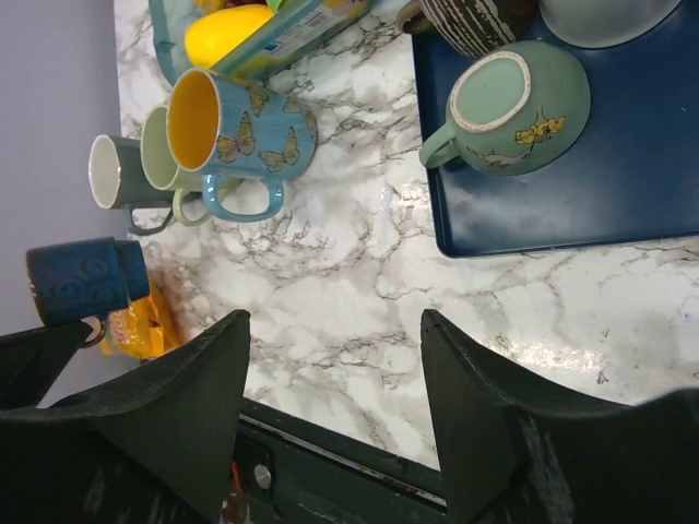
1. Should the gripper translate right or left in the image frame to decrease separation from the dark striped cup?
right
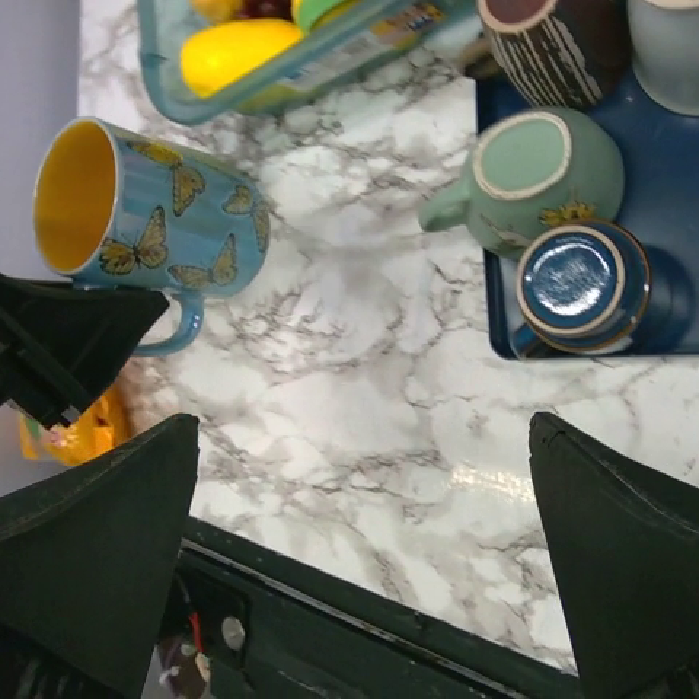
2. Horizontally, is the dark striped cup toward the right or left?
right
